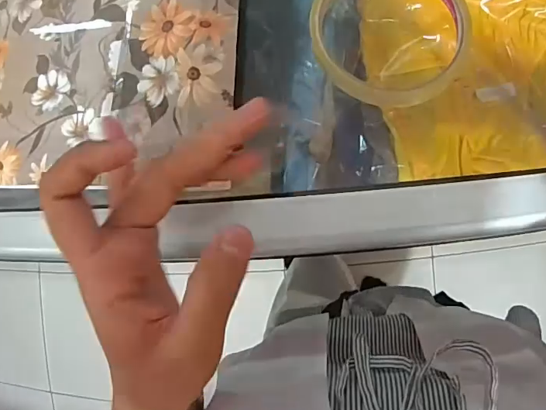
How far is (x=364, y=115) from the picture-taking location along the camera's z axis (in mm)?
413

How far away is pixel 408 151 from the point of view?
1.273 feet

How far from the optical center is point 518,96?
38.7 cm

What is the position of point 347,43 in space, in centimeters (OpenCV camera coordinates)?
(6.8, -15.0, 42.4)

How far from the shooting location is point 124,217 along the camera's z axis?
174 mm

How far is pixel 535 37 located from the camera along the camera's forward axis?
0.390m

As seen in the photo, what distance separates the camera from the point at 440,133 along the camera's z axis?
15.47 inches

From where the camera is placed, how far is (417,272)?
1.248 metres

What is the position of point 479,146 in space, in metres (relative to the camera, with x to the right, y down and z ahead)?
(0.178, -0.048, 0.384)

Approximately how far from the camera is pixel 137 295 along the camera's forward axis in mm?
171

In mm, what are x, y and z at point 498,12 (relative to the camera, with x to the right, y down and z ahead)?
(219, -185, 399)

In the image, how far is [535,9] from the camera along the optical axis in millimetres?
381
